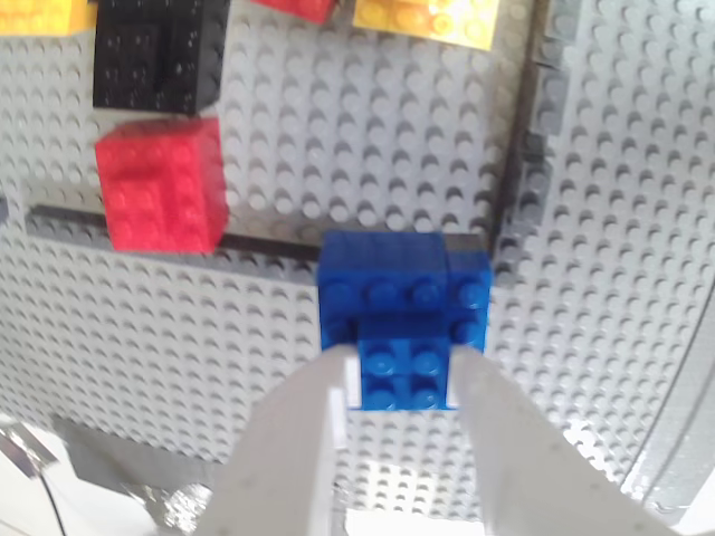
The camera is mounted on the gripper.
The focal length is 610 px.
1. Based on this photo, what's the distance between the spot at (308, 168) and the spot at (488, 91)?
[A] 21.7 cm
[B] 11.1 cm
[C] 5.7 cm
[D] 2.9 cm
C
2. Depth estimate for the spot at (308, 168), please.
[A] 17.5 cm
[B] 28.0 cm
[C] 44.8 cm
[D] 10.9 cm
A
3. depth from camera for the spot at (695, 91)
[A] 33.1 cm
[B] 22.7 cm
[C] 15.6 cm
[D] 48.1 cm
C
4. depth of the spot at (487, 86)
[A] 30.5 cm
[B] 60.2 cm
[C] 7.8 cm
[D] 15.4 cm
D
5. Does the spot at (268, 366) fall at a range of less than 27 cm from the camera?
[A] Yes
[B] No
A
